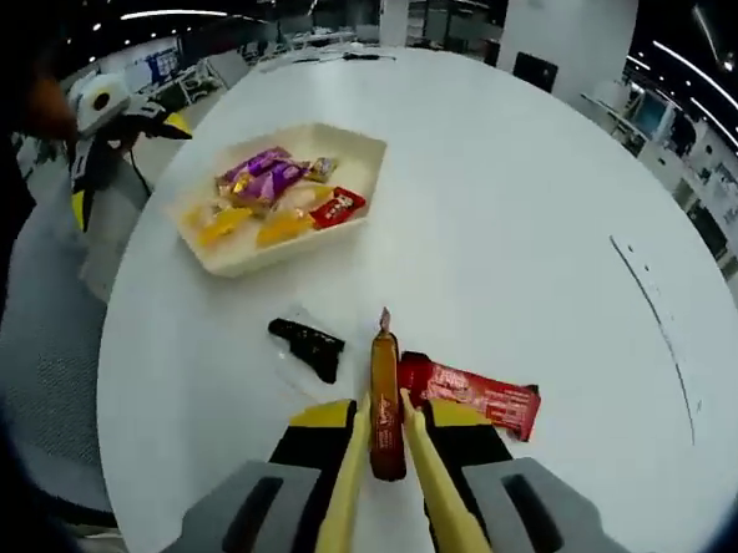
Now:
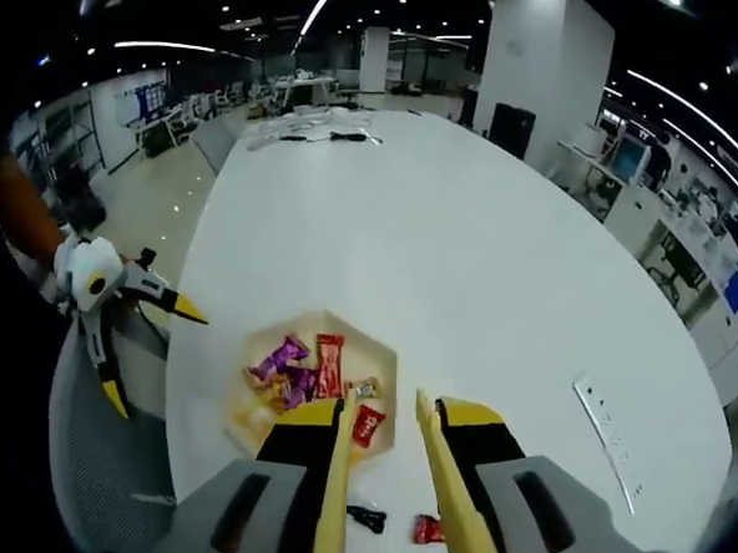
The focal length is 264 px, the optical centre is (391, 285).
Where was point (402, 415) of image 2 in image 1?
[388, 210]
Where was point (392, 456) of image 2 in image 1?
[367, 253]
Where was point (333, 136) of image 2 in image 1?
[347, 56]
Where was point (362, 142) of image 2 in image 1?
[376, 60]
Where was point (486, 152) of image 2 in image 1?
[503, 77]
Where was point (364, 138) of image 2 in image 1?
[378, 57]
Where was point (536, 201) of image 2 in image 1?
[552, 109]
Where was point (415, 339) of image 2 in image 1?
[413, 155]
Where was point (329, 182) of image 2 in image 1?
[339, 78]
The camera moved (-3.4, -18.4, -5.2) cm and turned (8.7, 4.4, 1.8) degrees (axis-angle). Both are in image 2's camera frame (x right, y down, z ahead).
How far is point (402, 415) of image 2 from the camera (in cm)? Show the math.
Same point in image 1: (388, 210)
Lens distortion: too large to triangulate
Depth by eye ≈ 28.5 cm
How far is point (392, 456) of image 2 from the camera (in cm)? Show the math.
Same point in image 1: (367, 253)
Lens distortion: too large to triangulate
Depth by eye ≈ 25.0 cm
